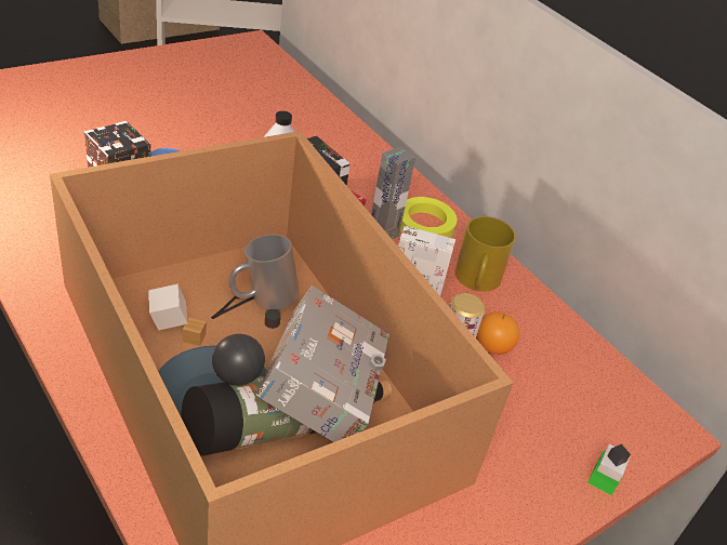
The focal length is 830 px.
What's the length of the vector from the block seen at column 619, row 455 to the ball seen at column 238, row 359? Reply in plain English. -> Just about 54.7 centimeters.
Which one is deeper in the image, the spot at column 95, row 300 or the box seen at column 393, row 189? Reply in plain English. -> The box seen at column 393, row 189 is further.
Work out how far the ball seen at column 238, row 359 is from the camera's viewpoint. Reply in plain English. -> Estimated at 103.9 centimeters.
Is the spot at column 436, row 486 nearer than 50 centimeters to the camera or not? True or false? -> False
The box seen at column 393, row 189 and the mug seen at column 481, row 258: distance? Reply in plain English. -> Close to 19.9 centimeters.
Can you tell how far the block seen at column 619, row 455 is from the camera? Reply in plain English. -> About 115.0 centimeters.
